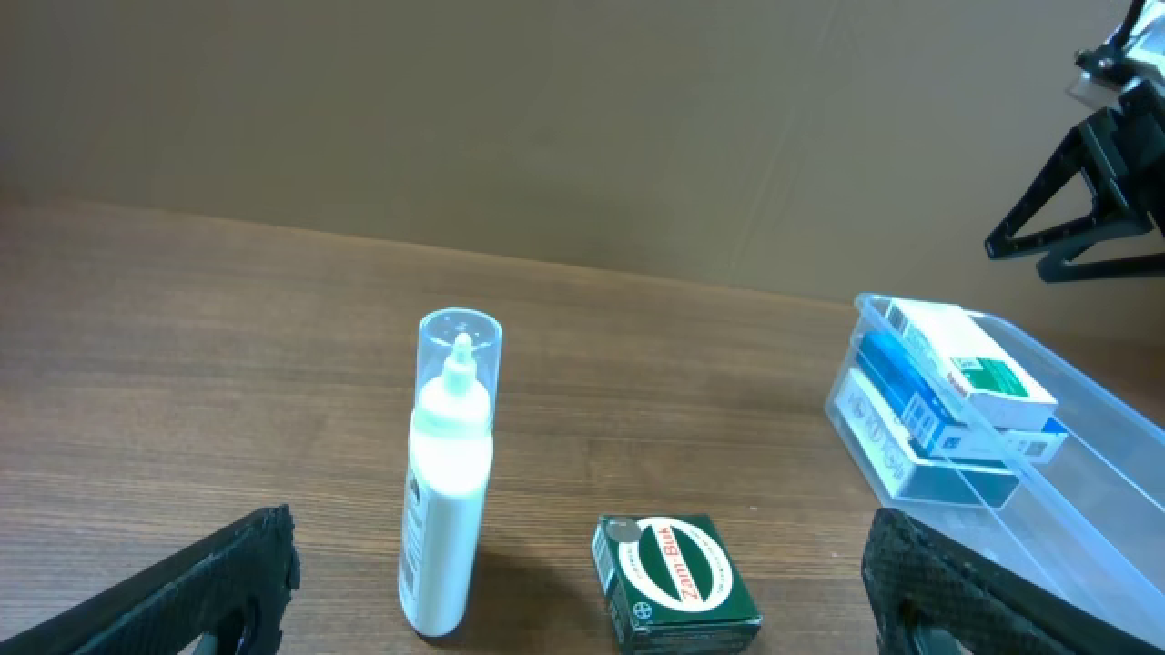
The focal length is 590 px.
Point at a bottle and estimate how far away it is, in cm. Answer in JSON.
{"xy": [450, 475], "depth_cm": 20.6}
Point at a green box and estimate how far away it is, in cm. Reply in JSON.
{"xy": [674, 581], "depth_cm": 27.3}
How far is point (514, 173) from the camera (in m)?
0.574
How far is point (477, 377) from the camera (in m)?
0.201
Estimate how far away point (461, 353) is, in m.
0.194
